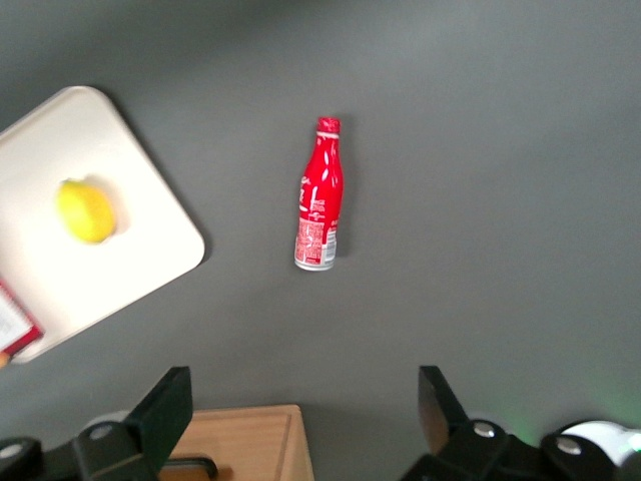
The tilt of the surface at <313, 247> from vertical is 83°.
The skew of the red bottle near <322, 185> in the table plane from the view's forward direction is 3°.
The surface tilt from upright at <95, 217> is 34°.
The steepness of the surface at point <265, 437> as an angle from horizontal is 89°.
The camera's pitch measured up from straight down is 18°.
